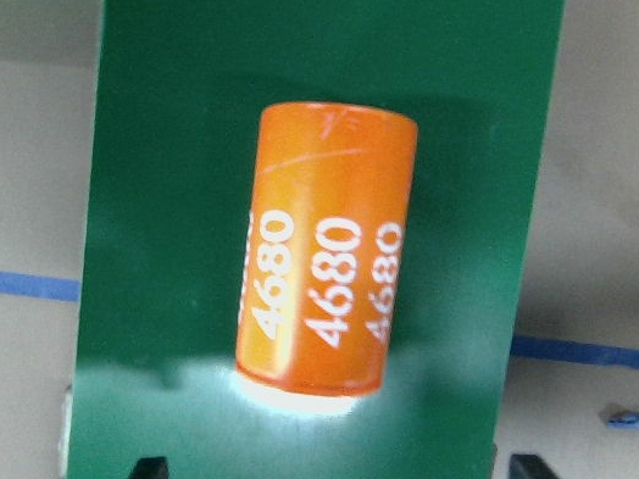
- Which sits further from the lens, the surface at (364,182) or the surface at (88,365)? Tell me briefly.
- That's the surface at (88,365).
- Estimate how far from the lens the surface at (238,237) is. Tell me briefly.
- 188 mm or so.
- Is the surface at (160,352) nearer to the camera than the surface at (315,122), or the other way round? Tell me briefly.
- The nearer one is the surface at (315,122).
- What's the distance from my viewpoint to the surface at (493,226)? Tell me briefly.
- Close to 195 mm.
